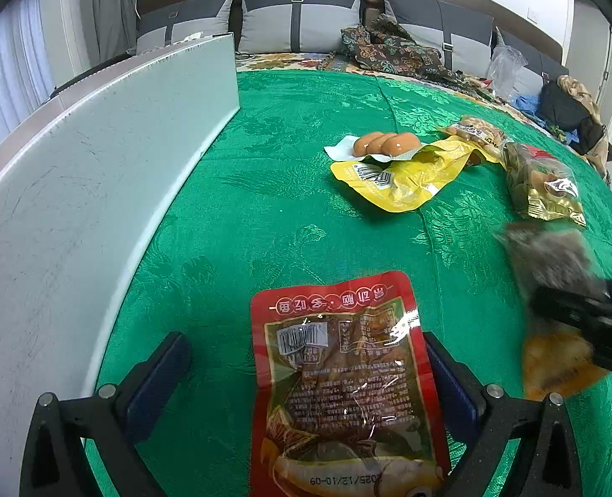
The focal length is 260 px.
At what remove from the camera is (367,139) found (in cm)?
19.1

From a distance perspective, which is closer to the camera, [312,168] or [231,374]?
[231,374]

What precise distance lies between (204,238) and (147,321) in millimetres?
59

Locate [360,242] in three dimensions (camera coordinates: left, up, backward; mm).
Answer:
(-31, 3, -146)

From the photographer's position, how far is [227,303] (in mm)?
120

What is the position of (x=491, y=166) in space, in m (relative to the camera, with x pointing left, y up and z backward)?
(-0.201, 0.091, -0.218)

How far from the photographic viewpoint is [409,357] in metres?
0.08

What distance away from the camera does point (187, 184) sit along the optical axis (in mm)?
179

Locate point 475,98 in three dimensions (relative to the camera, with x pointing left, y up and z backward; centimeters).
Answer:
(-61.2, 54.4, -67.2)

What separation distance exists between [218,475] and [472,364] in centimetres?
12.6

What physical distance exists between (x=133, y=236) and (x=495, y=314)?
8.44 inches

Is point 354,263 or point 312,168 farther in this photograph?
point 312,168

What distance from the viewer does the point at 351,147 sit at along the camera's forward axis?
20.9 cm

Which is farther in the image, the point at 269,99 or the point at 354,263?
the point at 269,99

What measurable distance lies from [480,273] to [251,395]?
14.4cm

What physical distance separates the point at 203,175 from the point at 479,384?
0.694ft

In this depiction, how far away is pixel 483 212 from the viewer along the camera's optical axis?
169 millimetres

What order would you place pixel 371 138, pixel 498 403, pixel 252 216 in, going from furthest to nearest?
1. pixel 371 138
2. pixel 252 216
3. pixel 498 403

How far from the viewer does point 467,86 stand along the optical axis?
678 mm

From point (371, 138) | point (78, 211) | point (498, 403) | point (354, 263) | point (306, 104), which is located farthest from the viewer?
point (306, 104)

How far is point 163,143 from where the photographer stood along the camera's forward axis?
14.4 centimetres

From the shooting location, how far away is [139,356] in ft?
0.33
